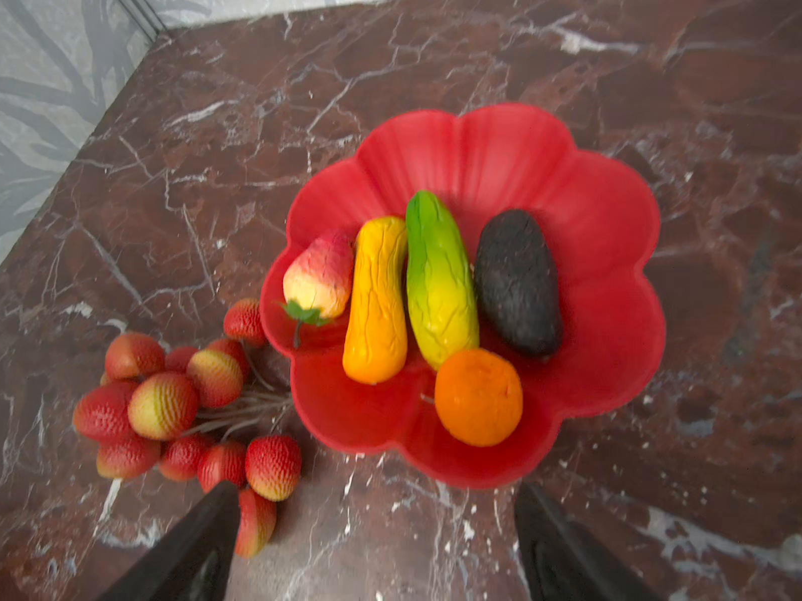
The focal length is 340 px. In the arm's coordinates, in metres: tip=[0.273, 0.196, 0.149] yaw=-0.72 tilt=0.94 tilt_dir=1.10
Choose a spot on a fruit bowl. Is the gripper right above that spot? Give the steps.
Fruit bowl: at (504, 145)
Going straight down, the gripper lands at: (428, 481)
Gap right in the image: about 0.071 m
Gap up in the image: about 0.214 m
Image right, in the arm's axes = (cos(yaw), sin(yaw)) = (cos(-0.72), sin(-0.72)) = (0.752, -0.659)
Image up, in the arm's axes = (-sin(yaw), cos(yaw)) = (0.659, 0.752)
Move = gap right * image right + gap up * image up = 0.071 * (0.752, -0.659) + 0.214 * (0.659, 0.752) = (0.194, 0.114) m
Target = tip + move = (0.273, 0.196) + (0.194, 0.114) = (0.467, 0.310) m
Distance to move = sqrt(0.194^2 + 0.114^2) = 0.225 m
Lined up (within 0.02 m)? 0.225 >= 0.02, so no
